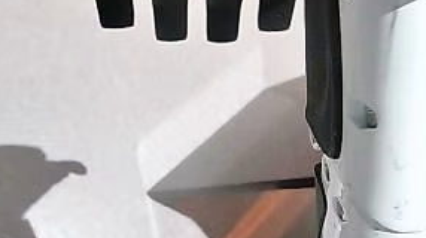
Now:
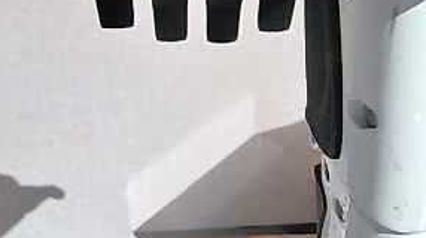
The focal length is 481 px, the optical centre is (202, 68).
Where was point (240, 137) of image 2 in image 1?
[251, 91]
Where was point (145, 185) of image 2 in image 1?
[156, 144]
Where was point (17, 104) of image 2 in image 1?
[19, 71]
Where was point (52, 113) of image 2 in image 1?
[56, 78]
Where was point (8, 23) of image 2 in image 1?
out of view
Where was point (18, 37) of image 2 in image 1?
[15, 2]
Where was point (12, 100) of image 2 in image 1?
[14, 66]
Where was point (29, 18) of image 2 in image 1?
out of view
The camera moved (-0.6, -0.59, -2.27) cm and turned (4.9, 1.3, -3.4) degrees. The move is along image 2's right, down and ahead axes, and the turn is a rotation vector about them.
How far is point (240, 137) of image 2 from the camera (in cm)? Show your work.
Same point in image 1: (251, 91)
Lens distortion: small
Without the rotation = (251, 91) rotated by (-4.9, -1.3, 3.4) degrees = (238, 135)
Disparity in x = 238 - 240 = -2 px, too small to triangulate
Depth ≈ 75.1 cm
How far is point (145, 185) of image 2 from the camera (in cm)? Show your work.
Same point in image 1: (156, 144)
Lens distortion: small
Without the rotation = (156, 144) rotated by (-4.9, -1.3, 3.4) degrees = (138, 184)
Disparity in x = 138 - 145 = -7 px, too small to triangulate
Depth ≈ 64.2 cm
